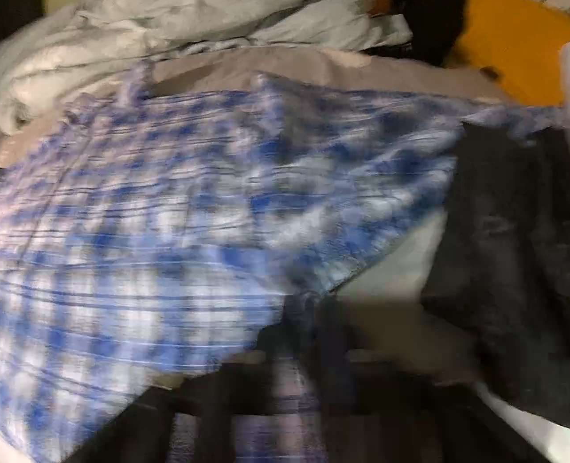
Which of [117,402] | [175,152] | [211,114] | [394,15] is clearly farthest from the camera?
[394,15]

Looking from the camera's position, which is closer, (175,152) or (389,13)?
(175,152)

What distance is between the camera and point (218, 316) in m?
0.13

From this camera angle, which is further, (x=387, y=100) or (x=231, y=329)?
(x=387, y=100)

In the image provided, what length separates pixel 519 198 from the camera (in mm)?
93

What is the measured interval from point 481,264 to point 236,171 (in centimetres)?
16.3

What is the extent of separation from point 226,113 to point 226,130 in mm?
38

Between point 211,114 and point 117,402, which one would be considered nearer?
point 117,402

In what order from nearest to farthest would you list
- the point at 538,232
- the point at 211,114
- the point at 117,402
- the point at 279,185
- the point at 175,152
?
the point at 538,232 → the point at 117,402 → the point at 279,185 → the point at 175,152 → the point at 211,114

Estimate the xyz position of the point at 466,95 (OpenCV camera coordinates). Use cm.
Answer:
(26.8, -20.7, 30.3)

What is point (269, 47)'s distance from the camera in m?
0.42

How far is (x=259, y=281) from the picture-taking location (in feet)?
0.46

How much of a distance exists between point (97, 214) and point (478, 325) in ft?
0.85

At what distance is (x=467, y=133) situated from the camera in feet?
0.46

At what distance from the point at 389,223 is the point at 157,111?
309mm

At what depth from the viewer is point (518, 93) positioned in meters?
0.32

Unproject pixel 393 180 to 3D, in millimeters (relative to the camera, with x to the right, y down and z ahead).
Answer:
(68, -33, 159)

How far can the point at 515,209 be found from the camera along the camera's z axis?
0.09 m

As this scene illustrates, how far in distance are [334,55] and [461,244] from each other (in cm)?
40.0

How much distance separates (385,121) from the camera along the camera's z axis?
0.709ft

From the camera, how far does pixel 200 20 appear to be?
364 millimetres

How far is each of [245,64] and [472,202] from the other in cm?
40.4

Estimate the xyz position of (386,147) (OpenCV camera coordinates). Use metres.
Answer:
(0.075, -0.064, 0.187)
